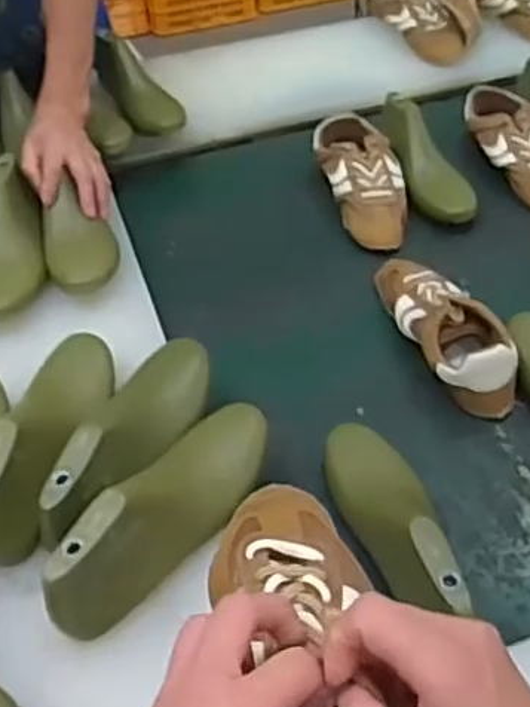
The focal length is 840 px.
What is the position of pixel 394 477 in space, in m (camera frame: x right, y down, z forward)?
(0.119, 0.114, 0.766)

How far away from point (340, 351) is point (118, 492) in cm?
36.5

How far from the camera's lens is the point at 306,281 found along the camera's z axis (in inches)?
41.12

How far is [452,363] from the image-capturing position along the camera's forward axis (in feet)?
2.813

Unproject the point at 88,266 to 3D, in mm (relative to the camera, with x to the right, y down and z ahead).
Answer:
(-204, -101, 979)

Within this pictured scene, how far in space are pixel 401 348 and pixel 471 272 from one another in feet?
0.661

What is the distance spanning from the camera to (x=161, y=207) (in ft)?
3.822

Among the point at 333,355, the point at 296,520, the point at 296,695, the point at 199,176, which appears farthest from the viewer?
the point at 199,176

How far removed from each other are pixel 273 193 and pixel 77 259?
1.068ft

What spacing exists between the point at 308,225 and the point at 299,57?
33.4 cm

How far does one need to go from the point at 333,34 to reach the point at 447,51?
7.38 inches

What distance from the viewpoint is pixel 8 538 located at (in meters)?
0.702

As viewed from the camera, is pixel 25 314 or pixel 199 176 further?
pixel 199 176

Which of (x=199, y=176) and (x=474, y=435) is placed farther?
(x=199, y=176)

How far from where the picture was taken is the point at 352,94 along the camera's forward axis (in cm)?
124.2

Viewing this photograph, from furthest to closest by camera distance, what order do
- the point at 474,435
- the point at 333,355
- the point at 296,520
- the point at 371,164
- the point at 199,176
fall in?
the point at 199,176
the point at 371,164
the point at 333,355
the point at 474,435
the point at 296,520

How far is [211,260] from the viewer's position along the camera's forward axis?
107.3 cm

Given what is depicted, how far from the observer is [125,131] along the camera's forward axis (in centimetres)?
117.8

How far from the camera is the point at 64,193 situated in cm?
100.6

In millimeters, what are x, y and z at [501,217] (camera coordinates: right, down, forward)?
(310, -179, 1086)

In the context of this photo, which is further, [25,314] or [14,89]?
[14,89]

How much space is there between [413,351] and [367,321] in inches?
3.02

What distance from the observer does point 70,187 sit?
1007 millimetres
